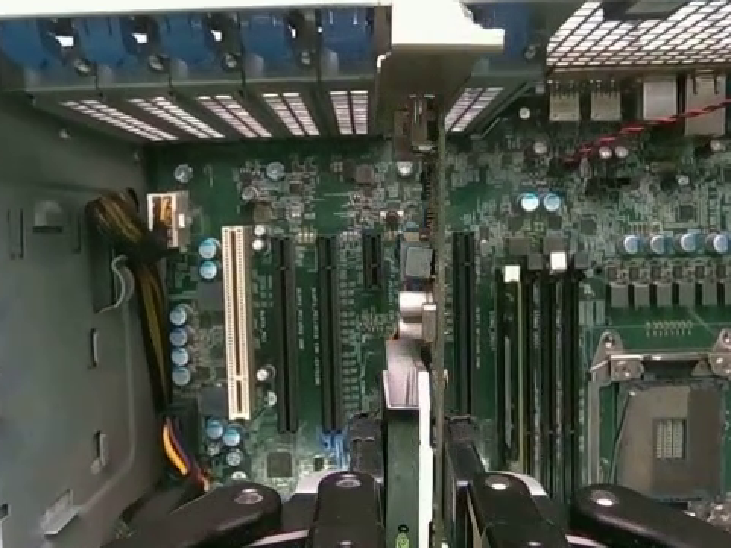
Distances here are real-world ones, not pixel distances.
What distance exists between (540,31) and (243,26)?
78 mm

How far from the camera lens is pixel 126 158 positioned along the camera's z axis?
254 mm

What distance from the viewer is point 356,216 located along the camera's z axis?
0.275 m

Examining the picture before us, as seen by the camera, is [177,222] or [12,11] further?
[177,222]

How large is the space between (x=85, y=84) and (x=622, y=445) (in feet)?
0.871

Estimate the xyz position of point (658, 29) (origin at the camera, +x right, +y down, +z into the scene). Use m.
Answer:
(0.092, -0.077, 0.183)

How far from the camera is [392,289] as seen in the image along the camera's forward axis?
0.907ft

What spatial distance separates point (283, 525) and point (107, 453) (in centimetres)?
15.7

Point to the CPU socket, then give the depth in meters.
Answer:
(670, 439), 0.282 meters

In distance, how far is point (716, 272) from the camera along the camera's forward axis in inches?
10.82

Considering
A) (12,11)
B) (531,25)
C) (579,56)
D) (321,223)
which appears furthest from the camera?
(321,223)

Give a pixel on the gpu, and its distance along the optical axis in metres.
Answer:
(405, 485), 0.135 metres

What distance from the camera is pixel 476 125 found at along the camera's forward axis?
246 mm

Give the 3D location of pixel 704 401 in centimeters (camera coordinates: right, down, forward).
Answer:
(15.8, 6.0, 27.7)

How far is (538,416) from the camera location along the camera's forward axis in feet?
0.918

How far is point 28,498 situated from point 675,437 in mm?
267

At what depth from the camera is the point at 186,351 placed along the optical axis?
0.897ft

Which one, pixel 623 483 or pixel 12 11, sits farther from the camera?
pixel 623 483

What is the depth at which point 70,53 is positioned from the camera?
6.31 inches
